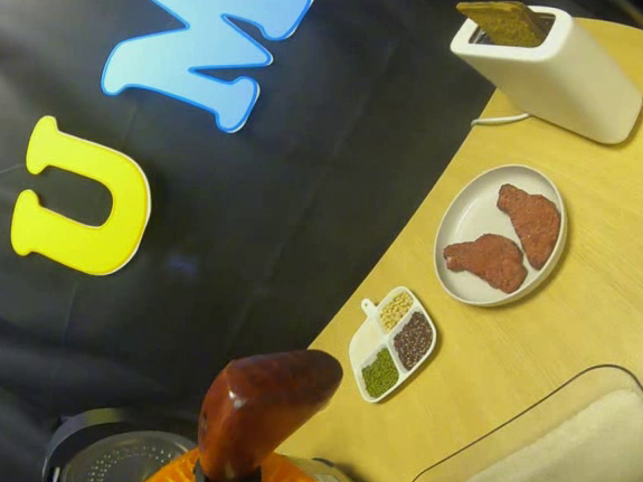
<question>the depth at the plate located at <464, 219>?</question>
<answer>Approximately 513 mm.</answer>
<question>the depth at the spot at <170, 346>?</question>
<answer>Approximately 736 mm.</answer>
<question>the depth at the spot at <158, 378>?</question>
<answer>Approximately 761 mm.</answer>
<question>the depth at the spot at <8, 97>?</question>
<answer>Approximately 482 mm.</answer>
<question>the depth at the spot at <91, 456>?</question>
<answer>Approximately 261 mm.</answer>
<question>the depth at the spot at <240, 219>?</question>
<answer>Approximately 669 mm.</answer>
